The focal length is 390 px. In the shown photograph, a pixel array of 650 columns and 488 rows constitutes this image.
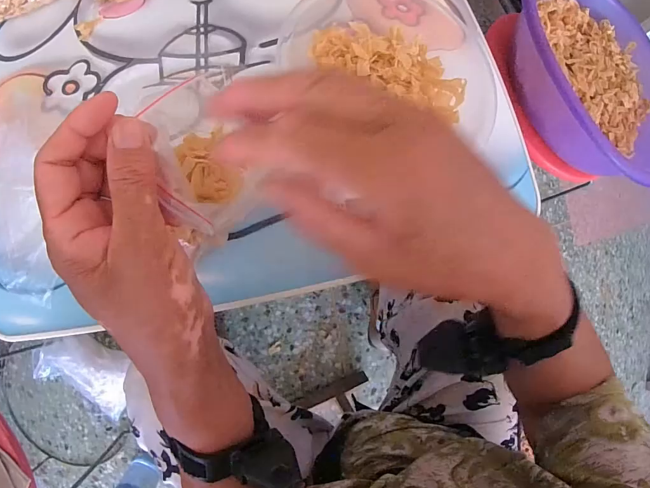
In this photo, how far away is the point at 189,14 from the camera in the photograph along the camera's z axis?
1.066 ft

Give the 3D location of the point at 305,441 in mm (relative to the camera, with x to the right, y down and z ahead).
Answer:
(-19, 218, 393)

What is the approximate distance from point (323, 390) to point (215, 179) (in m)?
0.706

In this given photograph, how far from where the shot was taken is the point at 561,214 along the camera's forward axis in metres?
1.038

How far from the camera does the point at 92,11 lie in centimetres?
30.2

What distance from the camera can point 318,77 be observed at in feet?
0.456

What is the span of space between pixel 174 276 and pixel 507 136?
0.375 metres

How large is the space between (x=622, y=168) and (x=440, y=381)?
1.136 feet

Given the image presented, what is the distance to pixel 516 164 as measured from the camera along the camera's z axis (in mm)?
389

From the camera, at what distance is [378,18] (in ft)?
1.207

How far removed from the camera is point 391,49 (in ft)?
0.957

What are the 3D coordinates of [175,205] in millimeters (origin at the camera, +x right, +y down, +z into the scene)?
(-74, -18, 184)

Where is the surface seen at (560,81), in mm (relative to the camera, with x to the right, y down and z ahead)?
(280, -181, 368)

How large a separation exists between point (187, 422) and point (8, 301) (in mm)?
220

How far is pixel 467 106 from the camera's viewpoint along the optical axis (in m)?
0.290

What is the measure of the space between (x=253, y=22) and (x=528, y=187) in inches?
13.37

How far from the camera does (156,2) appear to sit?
319 millimetres
